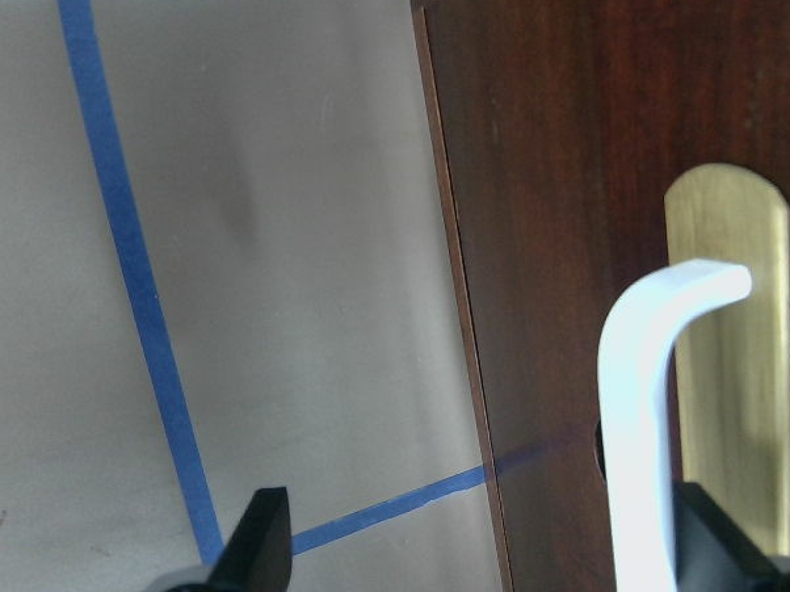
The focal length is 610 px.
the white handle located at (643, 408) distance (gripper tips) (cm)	5.8
